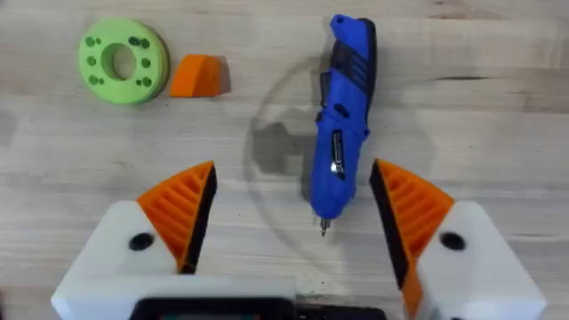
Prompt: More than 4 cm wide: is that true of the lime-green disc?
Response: Yes

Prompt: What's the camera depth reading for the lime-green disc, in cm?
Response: 32.9 cm

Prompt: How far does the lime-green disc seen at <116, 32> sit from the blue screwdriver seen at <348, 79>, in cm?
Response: 23.9 cm

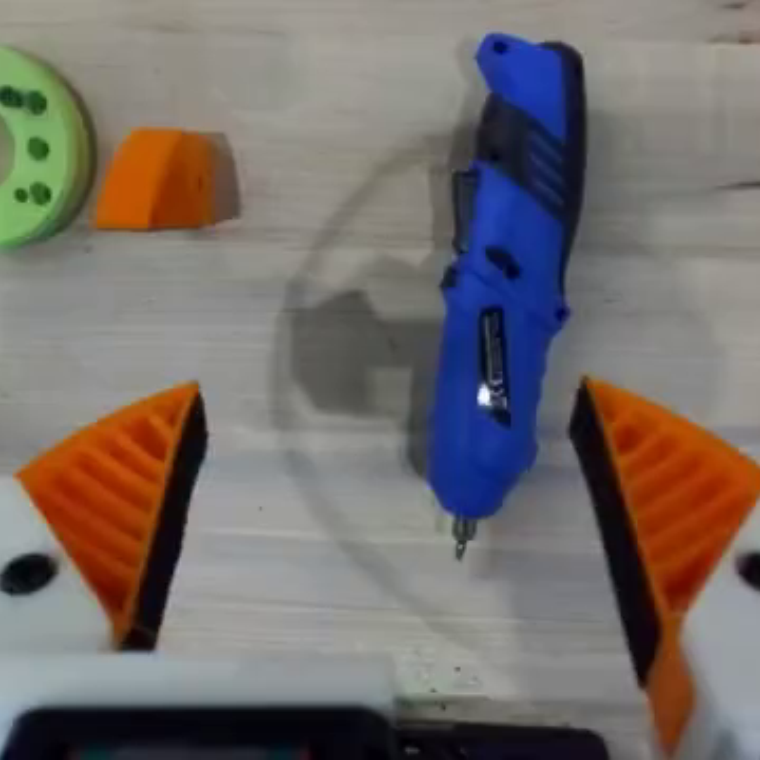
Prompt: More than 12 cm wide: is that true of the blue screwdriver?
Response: No

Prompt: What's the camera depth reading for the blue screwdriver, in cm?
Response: 31.1 cm

